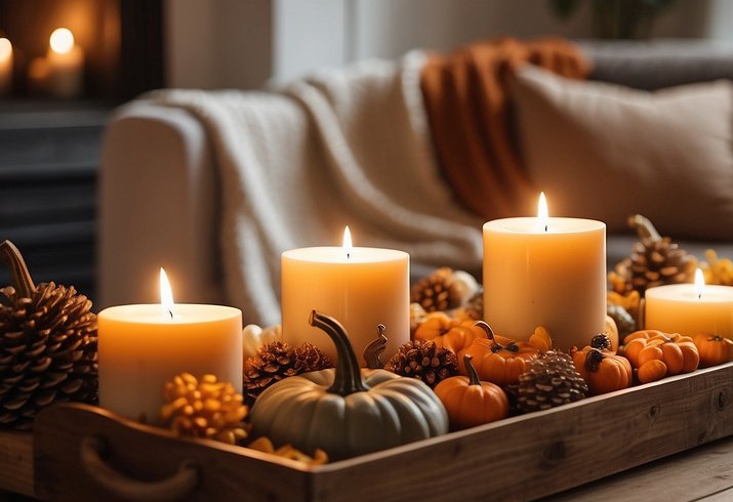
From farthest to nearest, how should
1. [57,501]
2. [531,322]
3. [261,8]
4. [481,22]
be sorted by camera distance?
[481,22] → [261,8] → [531,322] → [57,501]

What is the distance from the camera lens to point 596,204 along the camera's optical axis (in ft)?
9.12

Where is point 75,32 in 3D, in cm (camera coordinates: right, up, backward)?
(-73, 55, -348)

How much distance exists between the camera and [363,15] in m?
3.89

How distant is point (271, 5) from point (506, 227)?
7.74ft

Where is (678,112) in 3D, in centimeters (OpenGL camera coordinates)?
(64, 29, -280)

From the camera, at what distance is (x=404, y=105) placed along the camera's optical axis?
2911 millimetres

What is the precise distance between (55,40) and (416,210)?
1.13 metres

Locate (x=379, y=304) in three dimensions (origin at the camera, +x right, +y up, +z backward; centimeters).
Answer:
(1, -5, -127)

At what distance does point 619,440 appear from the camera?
1185 millimetres

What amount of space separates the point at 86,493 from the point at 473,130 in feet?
6.43

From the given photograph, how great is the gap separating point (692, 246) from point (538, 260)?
1.47m

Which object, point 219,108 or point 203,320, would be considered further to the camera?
point 219,108

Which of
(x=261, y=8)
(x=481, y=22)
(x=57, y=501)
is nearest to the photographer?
(x=57, y=501)

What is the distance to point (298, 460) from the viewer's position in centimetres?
100

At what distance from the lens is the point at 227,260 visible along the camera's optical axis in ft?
8.29

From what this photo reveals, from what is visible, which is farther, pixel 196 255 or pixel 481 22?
pixel 481 22

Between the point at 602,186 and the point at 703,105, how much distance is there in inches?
11.2

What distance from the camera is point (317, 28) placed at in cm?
372

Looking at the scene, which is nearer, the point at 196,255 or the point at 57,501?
the point at 57,501

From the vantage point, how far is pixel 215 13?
3.72 metres

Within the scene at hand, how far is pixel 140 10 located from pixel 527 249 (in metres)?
2.42

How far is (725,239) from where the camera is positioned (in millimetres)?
2734
